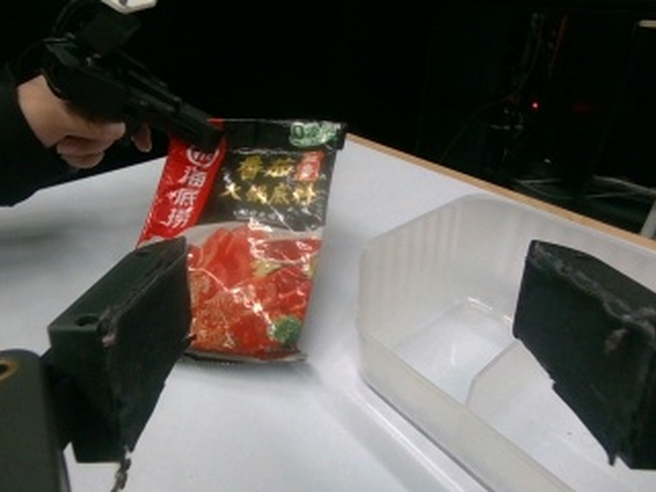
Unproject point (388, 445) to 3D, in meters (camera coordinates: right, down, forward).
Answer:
(0.035, 0.115, 0.258)

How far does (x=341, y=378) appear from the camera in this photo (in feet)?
0.98

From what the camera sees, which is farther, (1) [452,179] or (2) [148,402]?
(1) [452,179]

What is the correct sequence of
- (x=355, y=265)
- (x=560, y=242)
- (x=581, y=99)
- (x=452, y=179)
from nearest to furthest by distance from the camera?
(x=560, y=242) → (x=355, y=265) → (x=452, y=179) → (x=581, y=99)

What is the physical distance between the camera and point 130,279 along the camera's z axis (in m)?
0.07

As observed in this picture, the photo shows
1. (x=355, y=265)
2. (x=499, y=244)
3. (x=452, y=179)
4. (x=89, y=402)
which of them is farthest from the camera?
(x=452, y=179)

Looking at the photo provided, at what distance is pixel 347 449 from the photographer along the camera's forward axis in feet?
0.84

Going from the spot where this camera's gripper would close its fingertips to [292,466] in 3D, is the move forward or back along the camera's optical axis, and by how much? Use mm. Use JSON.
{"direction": "forward", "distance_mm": 132}

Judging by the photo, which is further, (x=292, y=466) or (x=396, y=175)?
(x=396, y=175)

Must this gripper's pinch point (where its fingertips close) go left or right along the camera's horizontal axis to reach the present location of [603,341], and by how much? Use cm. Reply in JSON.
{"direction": "right", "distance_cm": 4.3}

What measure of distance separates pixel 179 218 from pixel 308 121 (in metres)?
0.13

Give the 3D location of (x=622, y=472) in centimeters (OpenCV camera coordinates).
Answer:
(16.0, 12.4, 24.9)

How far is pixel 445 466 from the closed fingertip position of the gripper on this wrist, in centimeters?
18.8

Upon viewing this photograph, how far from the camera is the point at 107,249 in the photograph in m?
0.42

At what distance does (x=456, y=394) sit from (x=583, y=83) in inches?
86.22

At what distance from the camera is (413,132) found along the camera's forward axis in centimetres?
161.6

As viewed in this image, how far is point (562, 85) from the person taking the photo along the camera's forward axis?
2.09 meters

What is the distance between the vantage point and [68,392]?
63mm

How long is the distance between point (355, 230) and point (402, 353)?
0.17 m

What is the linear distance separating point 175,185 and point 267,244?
0.11 m

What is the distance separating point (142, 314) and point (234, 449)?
0.21 metres

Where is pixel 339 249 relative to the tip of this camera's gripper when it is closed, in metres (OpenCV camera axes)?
(0.007, -0.003, 0.319)

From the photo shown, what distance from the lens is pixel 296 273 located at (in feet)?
1.01

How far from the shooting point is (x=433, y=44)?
1.45 meters

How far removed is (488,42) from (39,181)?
60.96 inches

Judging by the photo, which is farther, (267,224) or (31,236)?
(31,236)

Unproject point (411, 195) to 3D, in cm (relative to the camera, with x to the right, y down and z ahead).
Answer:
(9.7, -5.9, 53.2)
